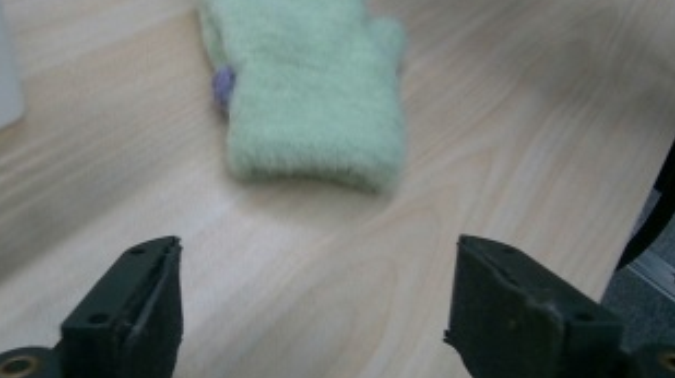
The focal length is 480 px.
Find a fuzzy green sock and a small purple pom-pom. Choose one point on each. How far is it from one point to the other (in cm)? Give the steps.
Fuzzy green sock: at (306, 57), depth ~ 16.6 cm
Small purple pom-pom: at (226, 77), depth ~ 16.1 cm
Gap across the image ~ 2.9 cm
Depth gap = 16.6 - 16.1 = 0.5 cm
Total distance = sqrt(gap across the image**2 + depth gap**2) = sqrt(2.9**2 + 0.5**2) = 2.9 cm
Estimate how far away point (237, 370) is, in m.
0.123
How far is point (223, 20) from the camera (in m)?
0.170
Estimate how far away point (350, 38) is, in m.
0.176
